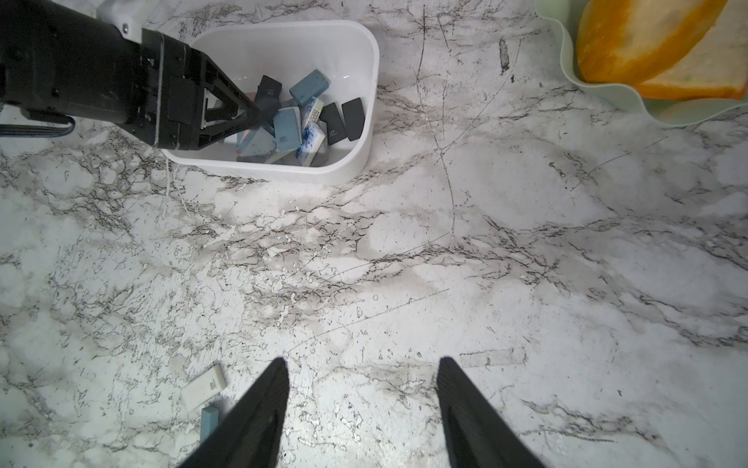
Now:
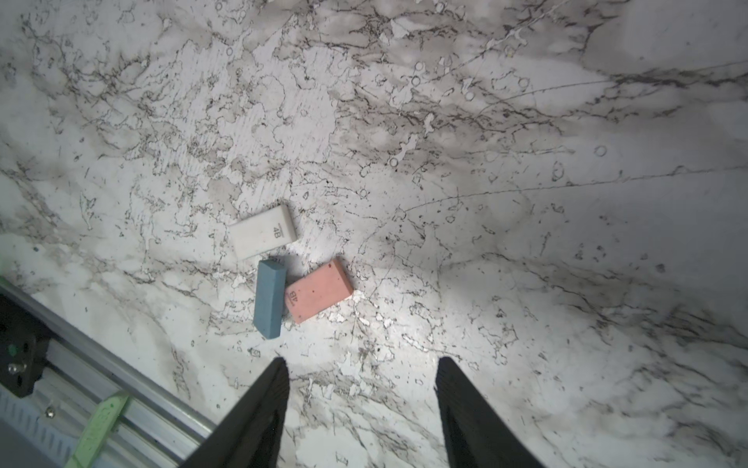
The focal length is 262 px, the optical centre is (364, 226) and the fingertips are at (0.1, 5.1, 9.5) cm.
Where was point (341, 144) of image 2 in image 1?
[248, 318]
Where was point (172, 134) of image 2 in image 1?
[145, 332]
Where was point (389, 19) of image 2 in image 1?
[266, 248]
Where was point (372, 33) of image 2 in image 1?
[259, 256]
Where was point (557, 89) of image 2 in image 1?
[349, 270]
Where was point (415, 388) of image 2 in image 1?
out of view
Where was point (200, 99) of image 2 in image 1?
[164, 307]
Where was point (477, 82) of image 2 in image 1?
[312, 273]
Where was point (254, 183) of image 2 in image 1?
[198, 354]
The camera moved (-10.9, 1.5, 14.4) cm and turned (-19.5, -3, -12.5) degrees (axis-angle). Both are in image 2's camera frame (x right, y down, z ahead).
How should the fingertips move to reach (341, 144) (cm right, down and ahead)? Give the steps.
Same point in image 1: (248, 318)
Lens distortion: small
With the camera's turn undone = (248, 318) rotated by (19.5, 3, 12.5) degrees = (262, 201)
Disparity in x = 262 − 341 = -79 px
Pixels from centre = 262 − 364 = -102 px
Depth = (focal length × move right − pixels from centre × move ahead) / disparity = (262 × (-10.9) − (-102) × 14.4) / (-79) = (-2855.8 − (-1468.8)) / (-79) = -1387 / (-79) = 17.6 cm
Right of the camera ≈ -1.6 cm
Down from the camera ≈ -5.2 cm
From the fingertips = (right, down, depth) − fingertips = (-1.6, -5.2, 17.6) − (0.1, 5.1, 9.5) = (-1.7, -10.3, 8.1) cm
Between the fingers? no
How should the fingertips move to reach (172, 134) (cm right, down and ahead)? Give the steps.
Same point in image 1: (145, 332)
Lens distortion: small, but non-square pixels can throw off triangulation
Depth by eye ≈ 20.6 cm
Right of the camera ≈ -15.1 cm
Down from the camera ≈ -6.7 cm
From the fingertips = (right, down, depth) − fingertips = (-15.1, -6.7, 20.6) − (0.1, 5.1, 9.5) = (-15.2, -11.8, 11.1) cm
Between the fingers? no
